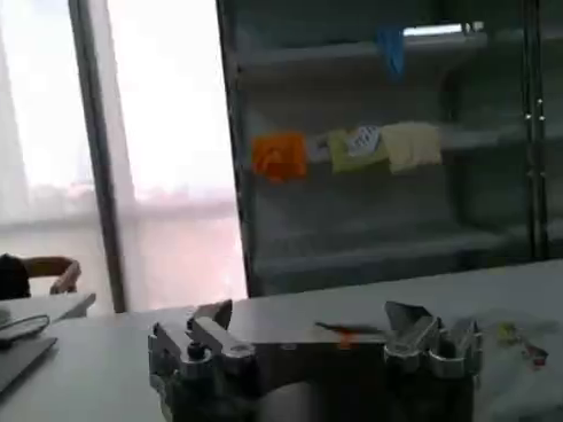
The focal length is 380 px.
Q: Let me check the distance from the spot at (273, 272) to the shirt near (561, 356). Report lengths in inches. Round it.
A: About 36 in.
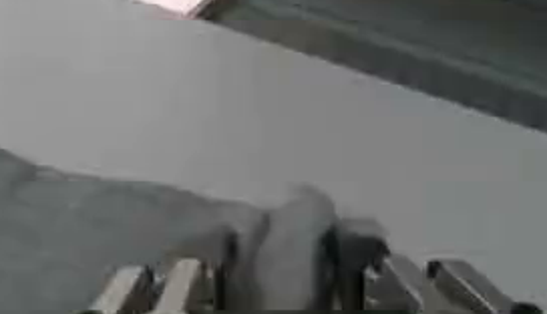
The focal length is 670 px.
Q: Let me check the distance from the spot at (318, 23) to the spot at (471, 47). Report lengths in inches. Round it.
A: About 11 in.
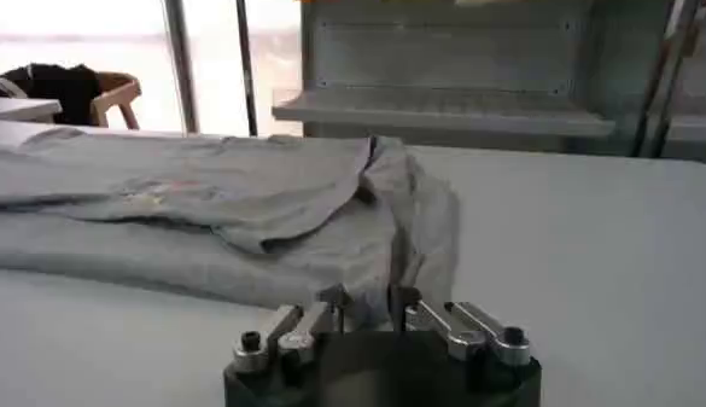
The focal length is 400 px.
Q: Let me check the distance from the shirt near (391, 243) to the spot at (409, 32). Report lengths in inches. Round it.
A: About 48 in.
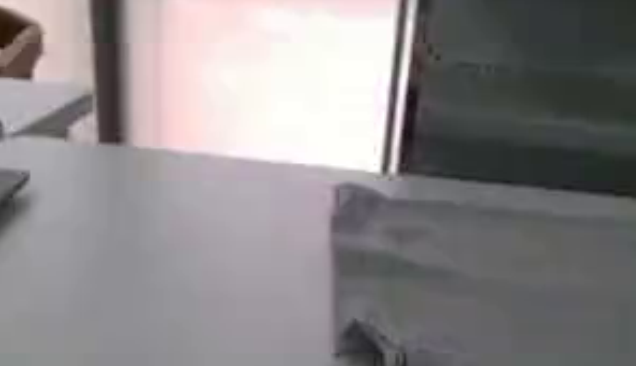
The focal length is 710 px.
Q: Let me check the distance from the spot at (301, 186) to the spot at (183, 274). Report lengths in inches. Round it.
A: About 7 in.
